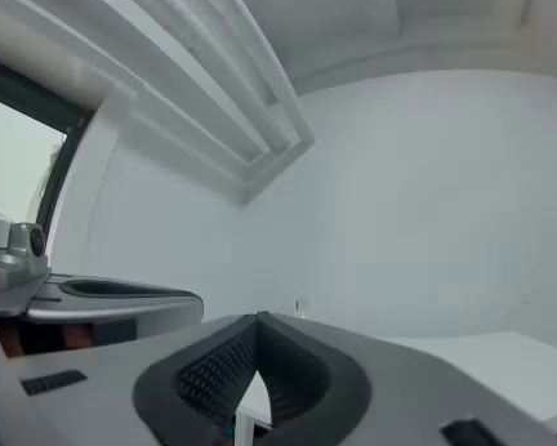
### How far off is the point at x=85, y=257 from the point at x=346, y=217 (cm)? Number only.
125.3

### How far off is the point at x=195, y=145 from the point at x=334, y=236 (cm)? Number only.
98.4

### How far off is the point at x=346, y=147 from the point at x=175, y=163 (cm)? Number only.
104.1

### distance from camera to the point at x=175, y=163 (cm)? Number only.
92.7

